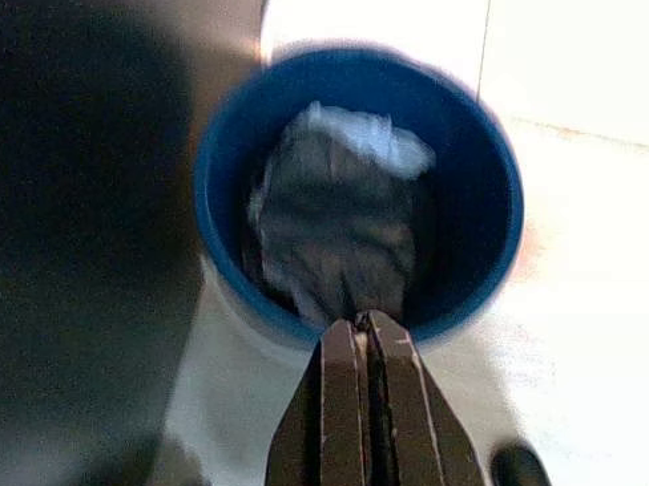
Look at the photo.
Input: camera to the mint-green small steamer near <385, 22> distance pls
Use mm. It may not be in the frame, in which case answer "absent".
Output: absent
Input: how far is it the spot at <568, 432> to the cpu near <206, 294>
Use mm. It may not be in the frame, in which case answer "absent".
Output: absent
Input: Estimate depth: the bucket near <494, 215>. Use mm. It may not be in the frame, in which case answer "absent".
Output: 534 mm
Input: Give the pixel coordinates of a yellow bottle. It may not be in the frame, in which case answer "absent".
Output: absent
